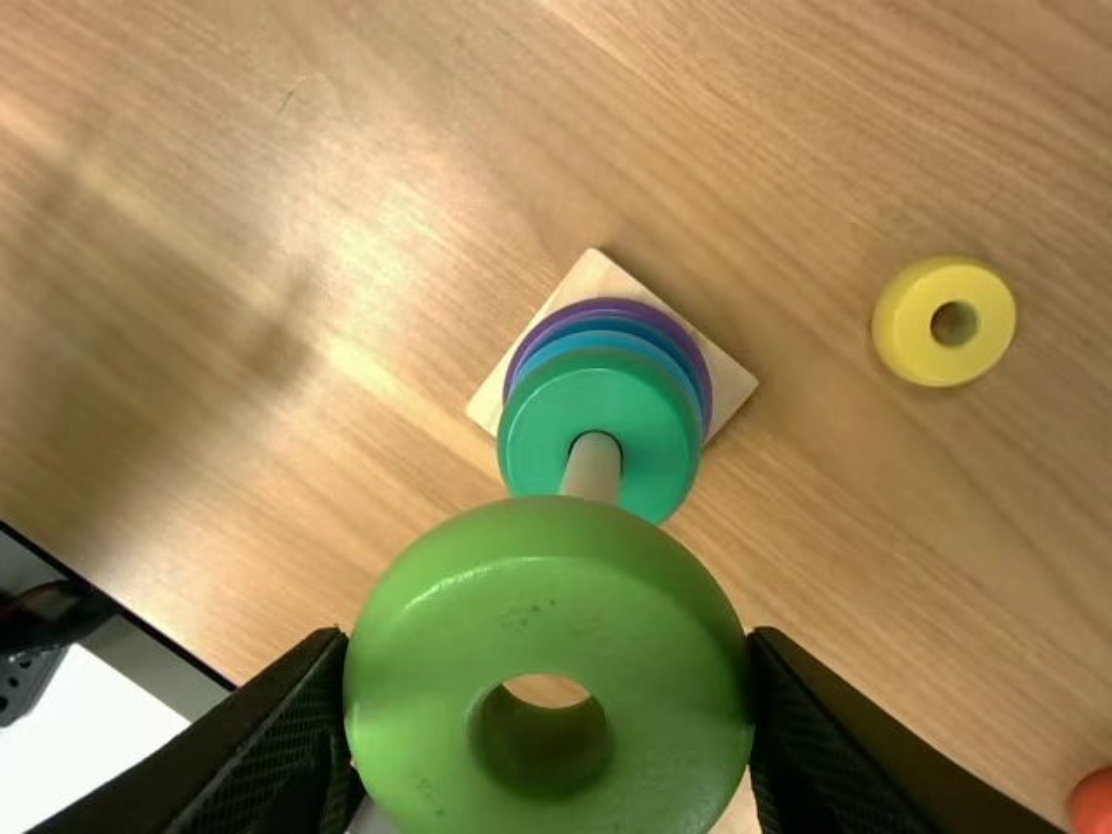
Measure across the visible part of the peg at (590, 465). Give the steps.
Real size ≈ 1.3 cm
Opposite edges: (567, 460), (618, 471)
Apparent size = sqrt((618 - 567)^2 + (471 - 460)^2) = 52 px
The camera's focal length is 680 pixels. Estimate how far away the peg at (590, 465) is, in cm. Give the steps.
Distance from the camera = focal length * real size / apparent size = 680 * 1.3 / 52 = 17.0 cm
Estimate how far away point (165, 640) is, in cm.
38.5
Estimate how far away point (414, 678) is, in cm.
8.1
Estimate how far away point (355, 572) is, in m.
0.320
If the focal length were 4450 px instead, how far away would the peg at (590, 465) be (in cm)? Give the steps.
Distance from the camera = focal length * real size / apparent size = 4450 * 1.3 / 52 = 111.2 cm
